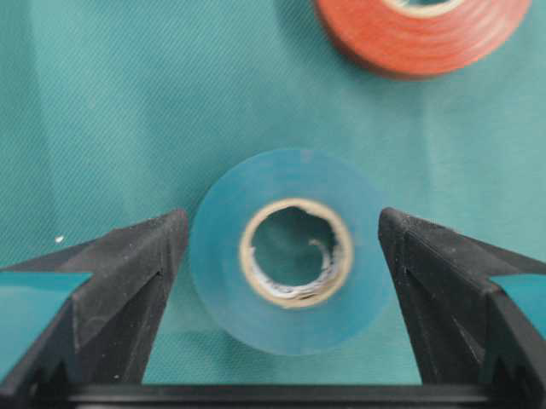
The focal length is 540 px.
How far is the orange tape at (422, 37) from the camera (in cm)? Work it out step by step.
Physical size ≈ 5.7 cm
Opposite edges: (333, 39), (507, 39)
Size in pixels = 507 - 333 = 174 px
Distance = focal length · physical size / size in pixels = 540 · 5.7 / 174 = 17.7 cm
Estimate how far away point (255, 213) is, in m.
0.183
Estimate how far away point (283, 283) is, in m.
0.200
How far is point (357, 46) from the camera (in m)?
0.180
